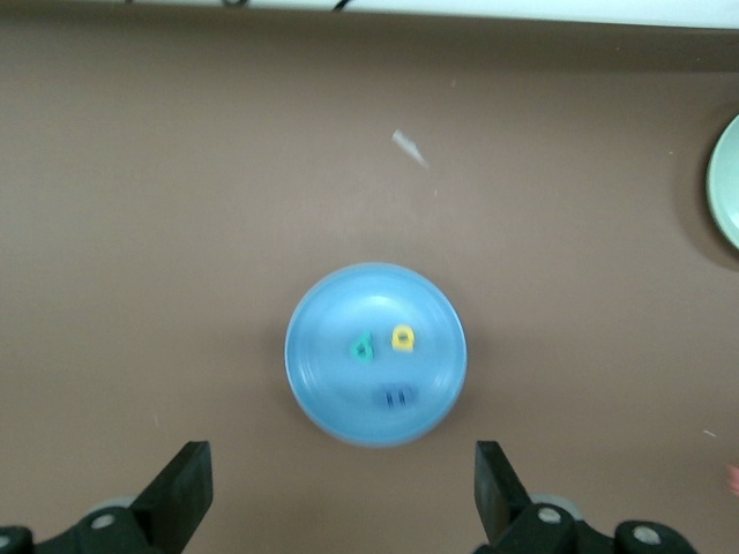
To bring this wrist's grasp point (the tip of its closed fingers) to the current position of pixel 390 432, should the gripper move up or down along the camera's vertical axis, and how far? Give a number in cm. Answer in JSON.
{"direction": "down", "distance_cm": 10.6}

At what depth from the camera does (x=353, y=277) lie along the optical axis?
498mm

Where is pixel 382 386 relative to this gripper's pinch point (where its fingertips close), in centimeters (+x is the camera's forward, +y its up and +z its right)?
(34.5, -5.6, 2.1)

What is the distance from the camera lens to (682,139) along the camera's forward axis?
19.84 inches

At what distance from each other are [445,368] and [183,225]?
341 mm

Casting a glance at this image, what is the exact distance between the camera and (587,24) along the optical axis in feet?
1.648

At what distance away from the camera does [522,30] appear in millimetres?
504

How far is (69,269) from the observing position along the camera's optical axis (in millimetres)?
518

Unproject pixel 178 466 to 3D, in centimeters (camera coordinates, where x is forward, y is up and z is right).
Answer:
(13.0, -5.4, -5.7)

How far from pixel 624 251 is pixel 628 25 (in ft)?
0.835

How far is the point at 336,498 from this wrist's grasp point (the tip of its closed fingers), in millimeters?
405

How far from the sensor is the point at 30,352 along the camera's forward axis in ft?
1.710

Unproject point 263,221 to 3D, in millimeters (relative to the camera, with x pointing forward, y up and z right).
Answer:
(513, 70, -125)

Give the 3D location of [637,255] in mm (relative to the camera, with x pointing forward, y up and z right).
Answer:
(508, 30, 303)

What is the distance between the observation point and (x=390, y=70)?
507 millimetres

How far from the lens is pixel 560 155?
50.6 cm

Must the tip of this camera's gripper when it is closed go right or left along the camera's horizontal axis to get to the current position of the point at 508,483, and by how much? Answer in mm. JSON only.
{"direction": "right", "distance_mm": 47}

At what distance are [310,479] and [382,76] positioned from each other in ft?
1.551

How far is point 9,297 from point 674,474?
0.803 m

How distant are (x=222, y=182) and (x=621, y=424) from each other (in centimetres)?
53.9

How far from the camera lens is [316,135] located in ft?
1.673

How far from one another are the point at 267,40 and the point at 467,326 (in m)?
0.398
